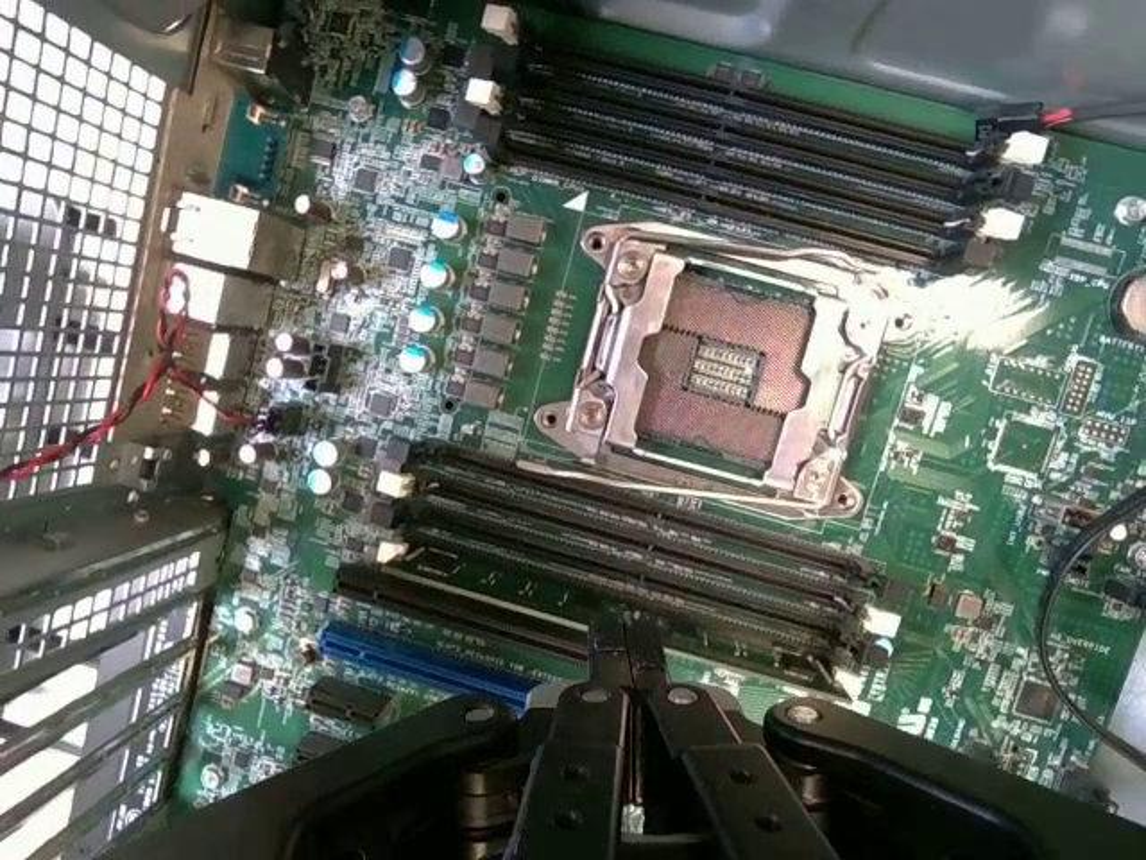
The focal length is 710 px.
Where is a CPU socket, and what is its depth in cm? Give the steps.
Pixel: (729, 359)
Opposite edges: (586, 348), (863, 392)
Apparent span = sqrt((863 - 586)^2 + (392 - 348)^2) = 280 px
Physical span ≈ 8.2 cm
Distance = focal length * physical span / apparent span = 710 * 8.2 / 280 = 20.8 cm
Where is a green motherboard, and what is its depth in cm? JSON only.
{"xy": [1000, 430], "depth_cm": 20.7}
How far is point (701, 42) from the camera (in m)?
0.207
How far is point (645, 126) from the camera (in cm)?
20.7
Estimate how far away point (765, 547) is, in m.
0.212
